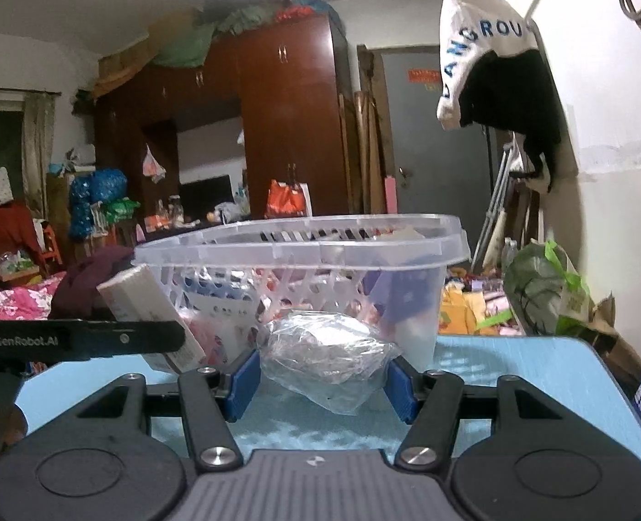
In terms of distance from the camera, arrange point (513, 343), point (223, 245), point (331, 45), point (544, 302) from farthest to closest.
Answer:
1. point (331, 45)
2. point (544, 302)
3. point (513, 343)
4. point (223, 245)

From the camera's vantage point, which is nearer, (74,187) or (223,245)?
(223,245)

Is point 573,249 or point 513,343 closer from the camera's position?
point 513,343

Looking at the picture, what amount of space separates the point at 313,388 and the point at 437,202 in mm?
2611

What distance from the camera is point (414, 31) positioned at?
2443mm

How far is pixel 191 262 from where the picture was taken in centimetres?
24.4

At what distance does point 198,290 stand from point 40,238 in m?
3.562

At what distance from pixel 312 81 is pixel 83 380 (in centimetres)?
246.4

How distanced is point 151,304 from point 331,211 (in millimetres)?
2293

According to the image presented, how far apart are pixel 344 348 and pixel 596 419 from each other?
213mm

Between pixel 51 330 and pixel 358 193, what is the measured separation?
2533 millimetres

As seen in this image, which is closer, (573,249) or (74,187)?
(573,249)

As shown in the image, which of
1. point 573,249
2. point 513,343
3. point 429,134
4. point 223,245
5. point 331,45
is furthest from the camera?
point 429,134

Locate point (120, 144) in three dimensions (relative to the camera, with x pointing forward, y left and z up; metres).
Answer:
(2.880, 2.023, 1.188)

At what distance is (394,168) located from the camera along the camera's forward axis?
259.0 centimetres

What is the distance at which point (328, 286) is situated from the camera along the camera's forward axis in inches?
8.52

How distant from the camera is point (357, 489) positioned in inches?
1.70

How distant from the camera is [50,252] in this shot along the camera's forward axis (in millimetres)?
2648

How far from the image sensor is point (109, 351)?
0.443ft

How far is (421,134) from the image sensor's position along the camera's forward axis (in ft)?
7.998

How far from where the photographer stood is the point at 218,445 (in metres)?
0.055

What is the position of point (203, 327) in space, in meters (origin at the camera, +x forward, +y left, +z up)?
(0.263, 0.095, -0.054)

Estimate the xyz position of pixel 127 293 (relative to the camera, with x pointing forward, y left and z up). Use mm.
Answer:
(176, 113, -18)
